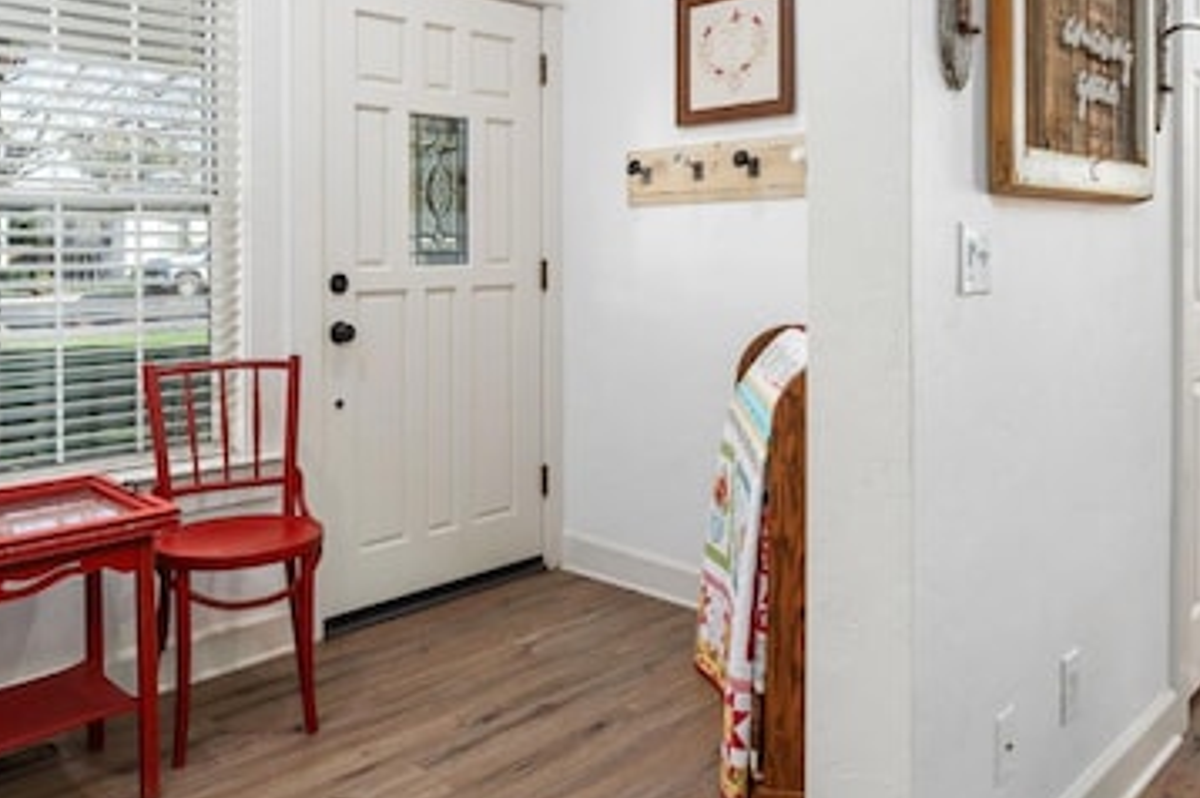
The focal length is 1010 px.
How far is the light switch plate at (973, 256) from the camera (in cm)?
164.9
